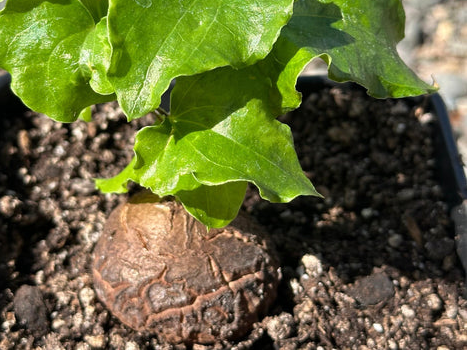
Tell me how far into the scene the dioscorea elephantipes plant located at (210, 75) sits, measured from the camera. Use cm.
Approx. 18.3 centimeters.

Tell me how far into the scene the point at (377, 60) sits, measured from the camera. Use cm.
Approx. 18.5 centimeters.

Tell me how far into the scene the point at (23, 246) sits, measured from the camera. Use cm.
Approx. 21.9 centimeters.

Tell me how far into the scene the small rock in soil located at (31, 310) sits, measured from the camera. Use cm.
Approx. 20.5 centimeters.

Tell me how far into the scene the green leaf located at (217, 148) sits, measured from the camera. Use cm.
Approx. 17.8 centimeters.

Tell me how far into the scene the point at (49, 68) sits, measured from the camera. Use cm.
Approx. 18.4 centimeters.

